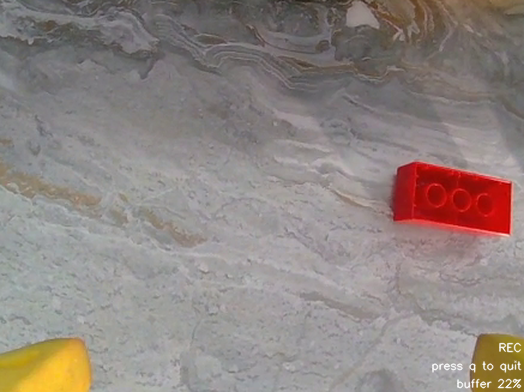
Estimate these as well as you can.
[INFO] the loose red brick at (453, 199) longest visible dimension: 6.8 cm
